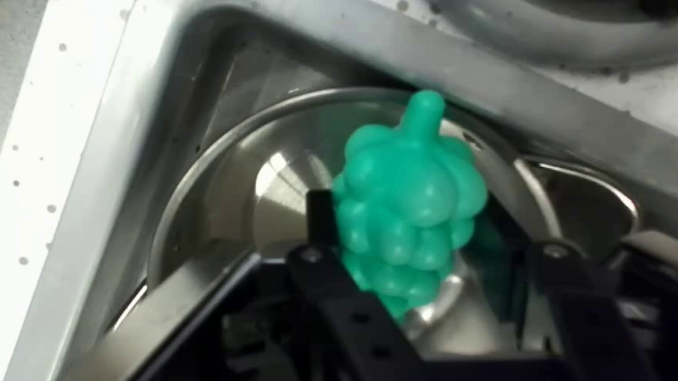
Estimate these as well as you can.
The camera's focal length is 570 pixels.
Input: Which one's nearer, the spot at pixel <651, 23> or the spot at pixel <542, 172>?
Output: spot at pixel <651, 23>
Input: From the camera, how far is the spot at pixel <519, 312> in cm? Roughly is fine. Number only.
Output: 13
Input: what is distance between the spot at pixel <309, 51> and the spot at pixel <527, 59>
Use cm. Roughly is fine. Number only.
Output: 6
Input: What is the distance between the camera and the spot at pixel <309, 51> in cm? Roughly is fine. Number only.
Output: 16
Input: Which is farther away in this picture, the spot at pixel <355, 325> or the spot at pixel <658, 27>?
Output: spot at pixel <658, 27>
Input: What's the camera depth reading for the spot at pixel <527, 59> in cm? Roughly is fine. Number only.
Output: 16
